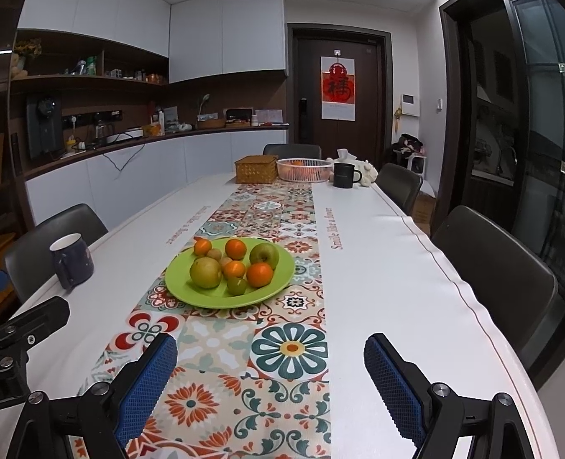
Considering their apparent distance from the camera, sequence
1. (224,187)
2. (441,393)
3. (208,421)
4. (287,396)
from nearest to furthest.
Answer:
(441,393) → (208,421) → (287,396) → (224,187)

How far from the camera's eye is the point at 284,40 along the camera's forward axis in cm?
171.0

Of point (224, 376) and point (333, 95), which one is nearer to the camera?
point (224, 376)

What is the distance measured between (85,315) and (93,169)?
1087 mm

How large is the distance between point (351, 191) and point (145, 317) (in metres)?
0.873

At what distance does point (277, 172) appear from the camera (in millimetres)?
1197

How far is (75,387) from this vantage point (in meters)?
0.191

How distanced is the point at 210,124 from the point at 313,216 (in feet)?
6.062

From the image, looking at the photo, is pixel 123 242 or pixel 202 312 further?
pixel 123 242

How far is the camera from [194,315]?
13.36 inches

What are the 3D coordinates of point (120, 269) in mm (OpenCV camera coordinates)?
(-334, 73, 453)

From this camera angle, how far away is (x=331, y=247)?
54.0cm

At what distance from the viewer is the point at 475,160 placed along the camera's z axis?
5.917 ft

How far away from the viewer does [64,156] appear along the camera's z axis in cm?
107.7

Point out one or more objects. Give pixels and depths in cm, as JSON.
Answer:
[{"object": "green plate", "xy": [183, 290], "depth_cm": 36.9}, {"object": "dark blue mug", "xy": [72, 261], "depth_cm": 37.4}, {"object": "yellowish pear", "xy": [205, 271], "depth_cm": 37.2}, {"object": "green apple", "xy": [265, 254], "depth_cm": 42.0}, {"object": "pink basket", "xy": [303, 169], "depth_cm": 107.6}]

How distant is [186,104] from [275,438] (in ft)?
8.769

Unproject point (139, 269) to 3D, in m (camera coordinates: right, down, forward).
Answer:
(-0.286, 0.073, 0.453)

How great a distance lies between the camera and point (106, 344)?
267 millimetres
